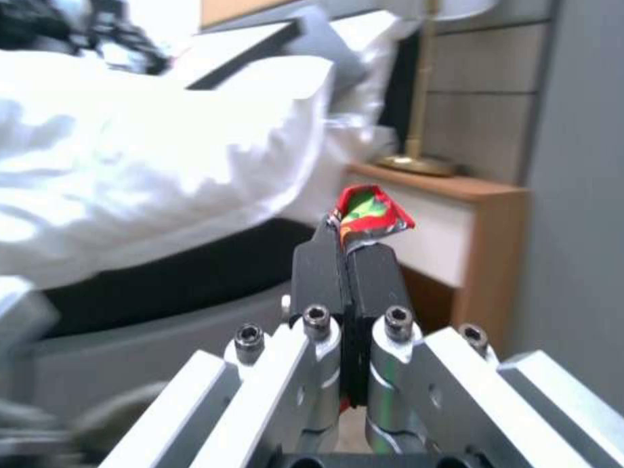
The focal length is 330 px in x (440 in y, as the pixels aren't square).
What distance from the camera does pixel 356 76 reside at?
0.899 m

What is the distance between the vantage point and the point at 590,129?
0.798 metres

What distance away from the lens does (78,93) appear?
1.758 ft

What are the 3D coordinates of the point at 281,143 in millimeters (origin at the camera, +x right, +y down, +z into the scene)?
(-65, -145, 710)

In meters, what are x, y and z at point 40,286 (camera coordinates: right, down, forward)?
(-0.423, 0.061, 0.508)

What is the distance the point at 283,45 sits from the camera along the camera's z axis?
2.520 ft

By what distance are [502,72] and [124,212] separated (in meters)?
0.986

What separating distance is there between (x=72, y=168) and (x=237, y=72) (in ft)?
1.202

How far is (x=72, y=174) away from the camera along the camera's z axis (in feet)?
1.674

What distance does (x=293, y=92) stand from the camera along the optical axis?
0.728 meters

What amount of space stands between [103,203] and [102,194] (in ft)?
0.038

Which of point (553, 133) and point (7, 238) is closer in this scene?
point (7, 238)

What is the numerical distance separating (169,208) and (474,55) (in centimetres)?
91.6

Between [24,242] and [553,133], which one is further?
[553,133]

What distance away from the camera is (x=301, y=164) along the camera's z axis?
0.741 m

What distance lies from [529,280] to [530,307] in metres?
0.061

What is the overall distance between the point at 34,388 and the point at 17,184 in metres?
0.267

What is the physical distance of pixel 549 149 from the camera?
0.869 metres

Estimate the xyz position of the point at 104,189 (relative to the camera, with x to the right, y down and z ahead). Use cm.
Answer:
(-33.9, -5.4, 53.6)

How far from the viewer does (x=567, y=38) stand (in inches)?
32.03

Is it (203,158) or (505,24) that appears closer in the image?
(203,158)
